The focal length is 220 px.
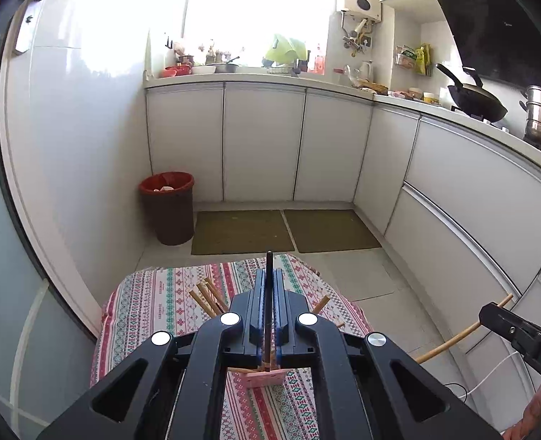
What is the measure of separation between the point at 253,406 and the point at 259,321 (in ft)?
1.121

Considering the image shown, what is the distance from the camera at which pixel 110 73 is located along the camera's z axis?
0.476m

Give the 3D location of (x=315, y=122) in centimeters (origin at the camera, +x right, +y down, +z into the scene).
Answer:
(23.1, -50.0, 103.8)

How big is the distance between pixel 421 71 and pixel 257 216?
1.507m

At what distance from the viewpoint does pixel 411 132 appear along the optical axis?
2.518 feet

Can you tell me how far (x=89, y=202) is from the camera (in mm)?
498

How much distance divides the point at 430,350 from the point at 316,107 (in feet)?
3.953

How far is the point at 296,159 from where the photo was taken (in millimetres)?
1142

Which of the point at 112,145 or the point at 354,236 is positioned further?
the point at 354,236

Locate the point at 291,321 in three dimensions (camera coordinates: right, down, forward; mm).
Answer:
(8, 40, 81)

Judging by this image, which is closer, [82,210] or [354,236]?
[82,210]

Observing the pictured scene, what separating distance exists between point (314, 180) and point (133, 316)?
1101 millimetres

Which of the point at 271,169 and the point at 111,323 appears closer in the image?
the point at 111,323

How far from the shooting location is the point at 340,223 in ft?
4.154

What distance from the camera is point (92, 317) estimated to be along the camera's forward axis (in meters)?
0.337

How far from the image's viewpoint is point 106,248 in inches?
23.46

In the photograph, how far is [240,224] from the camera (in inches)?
46.90

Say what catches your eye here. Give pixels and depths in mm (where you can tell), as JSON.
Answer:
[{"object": "red-lined bin", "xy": [167, 206], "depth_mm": 877}, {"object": "dark chopstick", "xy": [268, 263]}, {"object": "table", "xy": [152, 310], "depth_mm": 419}, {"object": "pink holder", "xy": [267, 376], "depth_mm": 266}]
